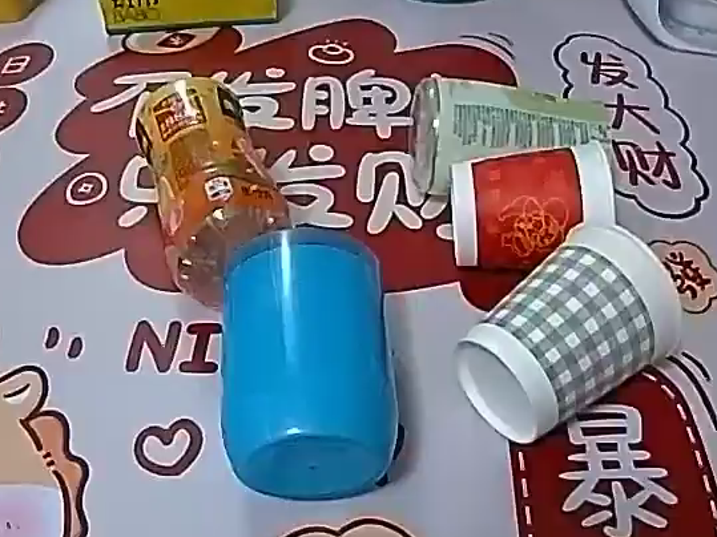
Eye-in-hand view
- approx. length of the blue cup near (309, 378): 11.2 cm
- the blue cup near (309, 378) measured width: 6.6 cm
- distance from the blue cup near (309, 378) to the red paper cup near (515, 204): 14.3 cm
- viewer distance to the blue cup near (309, 378): 30.6 cm
- sensor-to-red paper cup near (515, 204) distance: 37.3 cm
